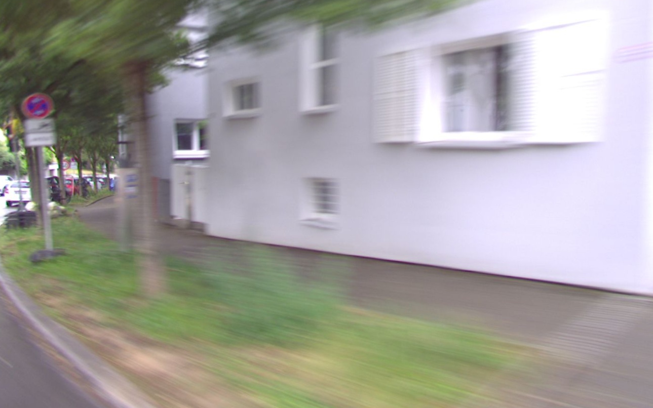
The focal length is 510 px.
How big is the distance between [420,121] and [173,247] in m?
6.29

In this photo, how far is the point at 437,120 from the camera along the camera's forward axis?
6.69 metres

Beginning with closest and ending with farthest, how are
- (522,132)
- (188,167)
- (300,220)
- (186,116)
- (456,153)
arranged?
1. (522,132)
2. (456,153)
3. (300,220)
4. (188,167)
5. (186,116)

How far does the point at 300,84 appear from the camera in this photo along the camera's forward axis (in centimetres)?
856

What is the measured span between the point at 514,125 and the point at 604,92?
115 cm

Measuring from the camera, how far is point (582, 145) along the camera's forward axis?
510cm

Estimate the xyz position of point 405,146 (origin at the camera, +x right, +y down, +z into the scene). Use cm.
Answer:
(109, -77, 691)

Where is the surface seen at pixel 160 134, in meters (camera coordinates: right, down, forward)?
(-5.17, -2.12, 15.87)

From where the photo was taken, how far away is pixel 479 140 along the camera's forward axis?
6203mm

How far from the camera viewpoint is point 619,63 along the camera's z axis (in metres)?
4.77

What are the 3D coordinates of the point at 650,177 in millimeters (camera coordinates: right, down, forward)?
(3042, -236, 4658)

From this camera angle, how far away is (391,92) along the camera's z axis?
22.8 feet

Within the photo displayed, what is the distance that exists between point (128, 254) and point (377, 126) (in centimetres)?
488

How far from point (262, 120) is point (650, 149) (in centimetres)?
657

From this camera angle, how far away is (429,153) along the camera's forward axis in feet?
21.7

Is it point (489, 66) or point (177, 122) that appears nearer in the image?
point (489, 66)

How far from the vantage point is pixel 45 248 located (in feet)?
35.1

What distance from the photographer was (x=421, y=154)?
669 centimetres

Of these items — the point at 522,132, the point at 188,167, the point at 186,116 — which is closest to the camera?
the point at 522,132

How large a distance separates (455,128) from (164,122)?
11.6 m

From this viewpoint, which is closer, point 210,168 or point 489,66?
point 489,66

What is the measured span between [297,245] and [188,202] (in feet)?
16.9

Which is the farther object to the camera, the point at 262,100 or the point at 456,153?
the point at 262,100
